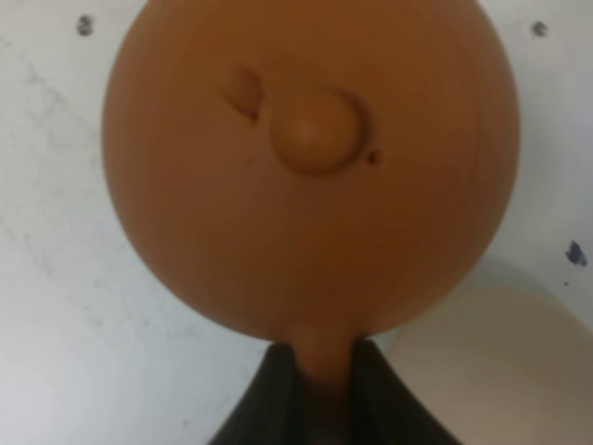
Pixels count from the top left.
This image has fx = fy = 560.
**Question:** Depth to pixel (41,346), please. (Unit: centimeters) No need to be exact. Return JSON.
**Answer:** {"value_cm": 24}

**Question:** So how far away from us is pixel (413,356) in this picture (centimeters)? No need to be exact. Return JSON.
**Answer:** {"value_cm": 24}

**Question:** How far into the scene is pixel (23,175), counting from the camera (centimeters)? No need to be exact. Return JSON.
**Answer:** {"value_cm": 25}

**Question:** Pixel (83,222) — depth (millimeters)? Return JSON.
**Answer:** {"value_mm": 250}

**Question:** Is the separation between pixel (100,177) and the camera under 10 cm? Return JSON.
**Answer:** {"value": false}

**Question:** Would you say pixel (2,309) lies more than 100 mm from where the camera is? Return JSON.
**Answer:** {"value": true}

